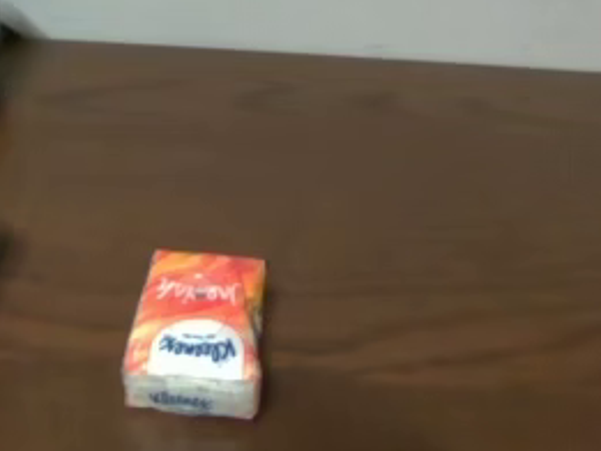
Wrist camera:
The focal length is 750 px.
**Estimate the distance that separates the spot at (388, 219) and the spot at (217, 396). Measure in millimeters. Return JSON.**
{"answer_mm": 172}

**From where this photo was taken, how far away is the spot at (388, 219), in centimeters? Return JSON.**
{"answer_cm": 42.7}

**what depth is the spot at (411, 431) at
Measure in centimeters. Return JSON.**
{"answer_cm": 31.1}

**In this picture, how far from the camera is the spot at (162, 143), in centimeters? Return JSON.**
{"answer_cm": 47.4}

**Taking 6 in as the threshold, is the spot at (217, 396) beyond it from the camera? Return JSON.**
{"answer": true}

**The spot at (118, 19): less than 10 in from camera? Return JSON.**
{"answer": false}

